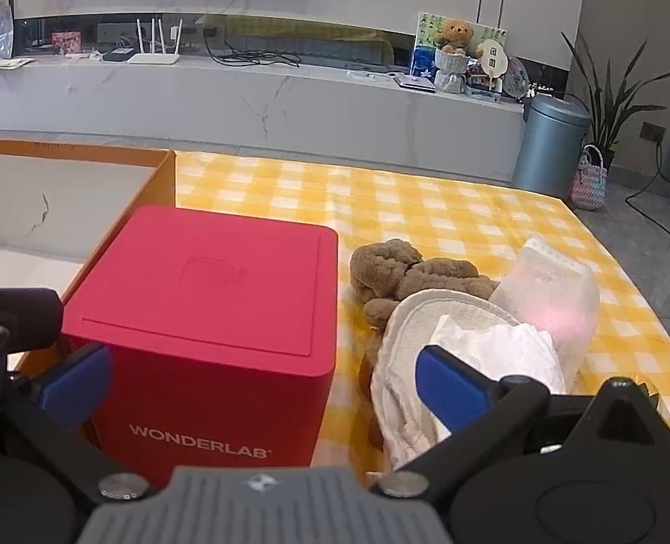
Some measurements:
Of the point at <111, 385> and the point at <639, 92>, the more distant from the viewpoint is the point at <639, 92>.
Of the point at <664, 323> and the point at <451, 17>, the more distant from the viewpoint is the point at <451, 17>.
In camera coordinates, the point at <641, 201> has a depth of 1.92 m.
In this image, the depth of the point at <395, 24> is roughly 1.68 m.
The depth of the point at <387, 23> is 1.68 m.
